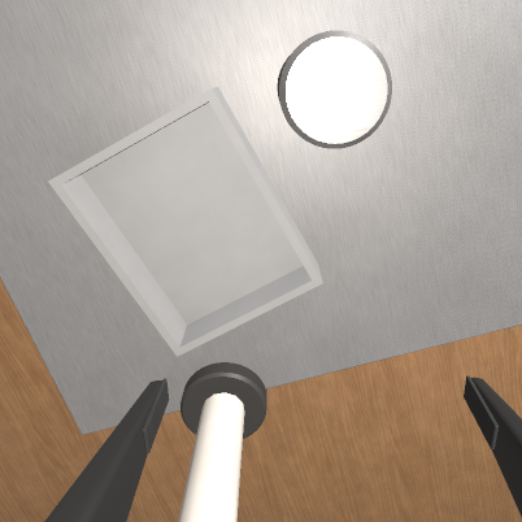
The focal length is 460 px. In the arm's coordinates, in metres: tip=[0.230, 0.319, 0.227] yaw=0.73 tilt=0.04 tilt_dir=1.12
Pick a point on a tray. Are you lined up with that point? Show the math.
Tray: at (191, 223)
Spot straight below the gripper: (283, 157)
Gap right in the picture ≈ -0.087 m
Gap up in the picture ≈ -0.061 m
Picture right, in the arm's axes = (cos(yaw), sin(yaw)) = (cos(0.73), sin(0.73)) = (0.745, 0.667)
Picture up, in the arm's axes = (-sin(yaw), cos(yaw)) = (-0.667, 0.745)
Move = gap right · picture right + gap up · picture up = -0.087 · (0.745, 0.667) + (-0.061) · (-0.667, 0.745) = (-0.024, -0.103) m
Goal = tip + move = (0.230, 0.319) + (-0.024, -0.103) = (0.206, 0.216) m
Length of the move = √((-0.024)² + (-0.103)²) = 0.106 m
Lined up (within 0.02 m)? 0.106 ≥ 0.02, so no
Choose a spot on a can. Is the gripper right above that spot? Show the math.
Can: at (335, 88)
Spot straight below the gripper: (283, 157)
Gap right in the picture ≈ 0.031 m
Gap up in the picture ≈ 0.063 m
Picture right, in the arm's axes = (cos(yaw), sin(yaw)) = (cos(0.73), sin(0.73)) = (0.745, 0.667)
Picture up, in the arm's axes = (-sin(yaw), cos(yaw)) = (-0.667, 0.745)
Move = gap right · picture right + gap up · picture up = 0.031 · (0.745, 0.667) + 0.063 · (-0.667, 0.745) = (-0.019, 0.068) m
Goal = tip + move = (0.230, 0.319) + (-0.019, 0.068) = (0.211, 0.387) m
Length of the move = √((-0.019)² + 0.068²) = 0.071 m
Lined up (within 0.02 m)? 0.071 ≥ 0.02, so no
